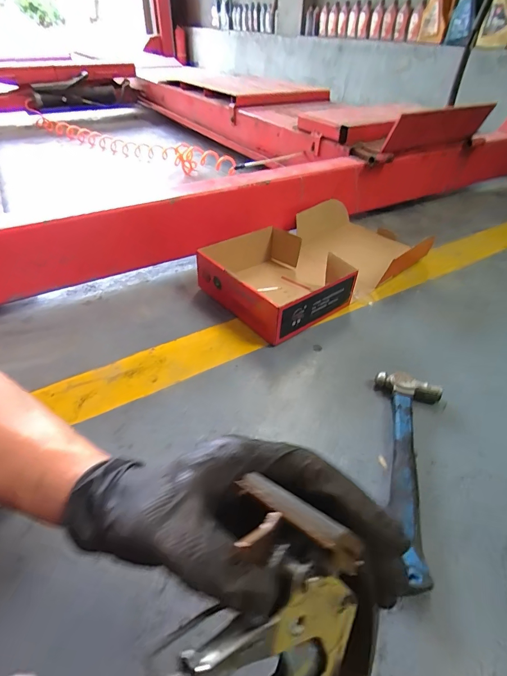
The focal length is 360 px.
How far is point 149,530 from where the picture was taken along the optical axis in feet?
0.520

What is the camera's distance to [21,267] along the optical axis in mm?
695

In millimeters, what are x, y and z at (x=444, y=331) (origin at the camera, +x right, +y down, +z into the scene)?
(400, -13, 742)

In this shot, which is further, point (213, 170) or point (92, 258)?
point (213, 170)

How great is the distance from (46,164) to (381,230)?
5.744 feet

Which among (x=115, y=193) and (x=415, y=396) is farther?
(x=115, y=193)

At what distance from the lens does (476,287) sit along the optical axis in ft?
2.725

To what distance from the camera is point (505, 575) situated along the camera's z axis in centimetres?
39.8

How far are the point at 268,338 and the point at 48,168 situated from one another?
1.817 meters

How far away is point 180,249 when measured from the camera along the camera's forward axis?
2.574ft

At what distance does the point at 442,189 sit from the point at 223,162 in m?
0.795

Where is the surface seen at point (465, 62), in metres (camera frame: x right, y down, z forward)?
(1.215, -1.580, 2.040)

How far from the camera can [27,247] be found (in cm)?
68.4

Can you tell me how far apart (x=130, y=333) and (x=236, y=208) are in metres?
0.367

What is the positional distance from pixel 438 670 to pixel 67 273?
0.813m

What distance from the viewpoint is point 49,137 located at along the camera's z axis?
70.41 inches

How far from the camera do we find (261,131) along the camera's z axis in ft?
4.426

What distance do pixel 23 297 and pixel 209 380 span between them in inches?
17.07

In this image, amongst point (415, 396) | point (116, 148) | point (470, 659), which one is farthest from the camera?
point (116, 148)

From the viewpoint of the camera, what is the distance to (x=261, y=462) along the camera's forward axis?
0.610 feet

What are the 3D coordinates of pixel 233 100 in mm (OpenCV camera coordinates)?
(-79, -941, 1410)

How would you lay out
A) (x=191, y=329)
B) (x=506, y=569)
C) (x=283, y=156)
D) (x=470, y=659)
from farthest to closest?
(x=283, y=156) → (x=191, y=329) → (x=506, y=569) → (x=470, y=659)

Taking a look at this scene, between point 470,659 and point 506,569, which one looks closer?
point 470,659
